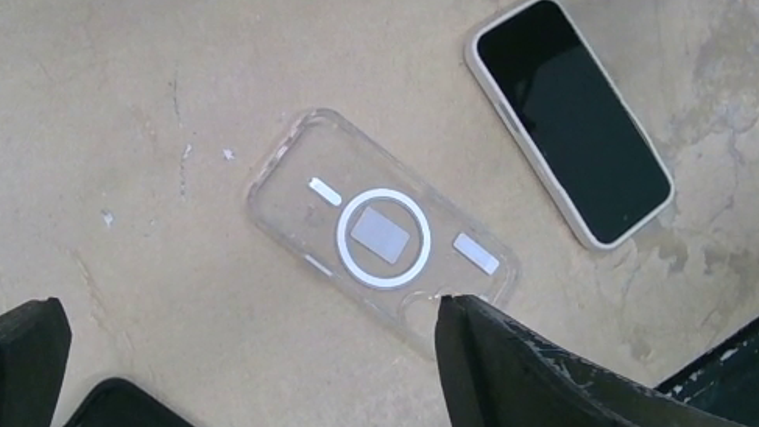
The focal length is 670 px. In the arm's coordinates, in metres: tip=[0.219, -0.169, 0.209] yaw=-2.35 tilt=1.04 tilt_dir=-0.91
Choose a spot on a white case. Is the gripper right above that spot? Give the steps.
White case: at (569, 211)
Where the gripper would land: (188, 322)
Offset right in the image ~ 0.219 m
Offset up in the image ~ 0.066 m
Image right, in the arm's axes = (cos(yaw), sin(yaw)) = (cos(-2.35), sin(-2.35)) = (-0.703, -0.711)
Image up, in the arm's axes = (-sin(yaw), cos(yaw)) = (0.711, -0.703)
Move = offset right * image right + offset up * image up = 0.219 * (-0.703, -0.711) + 0.066 * (0.711, -0.703) = (-0.107, -0.202) m
New position = tip + move = (0.219, -0.169) + (-0.107, -0.202) = (0.112, -0.371) m
Length of the move = sqrt((-0.107)**2 + (-0.202)**2) = 0.229 m
Lined up (within 0.02 m)? 0.229 >= 0.02, so no
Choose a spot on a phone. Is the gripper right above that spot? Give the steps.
Phone: at (533, 63)
Where the gripper would land: (188, 322)
Offset right in the image ~ 0.198 m
Offset up in the image ~ 0.153 m
Image right, in the arm's axes = (cos(yaw), sin(yaw)) = (cos(-2.35), sin(-2.35)) = (-0.703, -0.711)
Image up, in the arm's axes = (-sin(yaw), cos(yaw)) = (0.711, -0.703)
Move = offset right * image right + offset up * image up = 0.198 * (-0.703, -0.711) + 0.153 * (0.711, -0.703) = (-0.030, -0.248) m
New position = tip + move = (0.219, -0.169) + (-0.030, -0.248) = (0.189, -0.417) m
Length of the move = sqrt((-0.030)**2 + (-0.248)**2) = 0.250 m
Lined up (within 0.02 m)? 0.250 >= 0.02, so no
